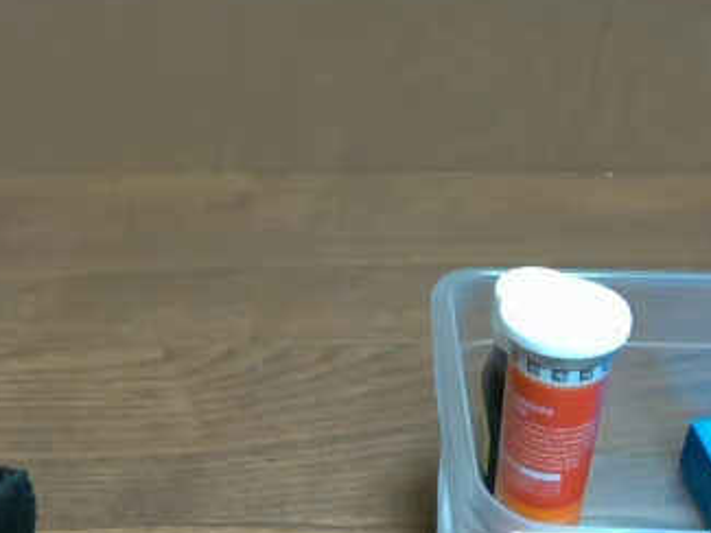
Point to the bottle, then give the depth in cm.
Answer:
[552,437], 18.6 cm

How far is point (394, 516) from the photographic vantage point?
0.302 metres

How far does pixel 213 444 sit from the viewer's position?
33.8 centimetres

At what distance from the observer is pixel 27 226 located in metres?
0.528

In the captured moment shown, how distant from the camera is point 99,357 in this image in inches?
15.52

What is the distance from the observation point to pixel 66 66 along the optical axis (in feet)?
1.852

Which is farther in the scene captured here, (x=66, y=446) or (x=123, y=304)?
(x=123, y=304)

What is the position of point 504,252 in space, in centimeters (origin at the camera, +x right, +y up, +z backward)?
(10.6, 1.0, -50.2)

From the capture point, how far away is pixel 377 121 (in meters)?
0.598

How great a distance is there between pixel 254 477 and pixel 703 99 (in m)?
0.504

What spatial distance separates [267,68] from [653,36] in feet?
1.034

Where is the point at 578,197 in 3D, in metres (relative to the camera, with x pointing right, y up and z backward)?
(0.184, 0.057, -0.579)

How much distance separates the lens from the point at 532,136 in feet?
2.006

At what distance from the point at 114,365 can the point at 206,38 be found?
0.947ft

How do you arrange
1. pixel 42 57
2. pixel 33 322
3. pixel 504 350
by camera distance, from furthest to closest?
pixel 42 57
pixel 33 322
pixel 504 350

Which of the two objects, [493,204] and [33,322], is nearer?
[33,322]

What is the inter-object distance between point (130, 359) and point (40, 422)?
5.8 cm

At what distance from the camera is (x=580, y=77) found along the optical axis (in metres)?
0.586
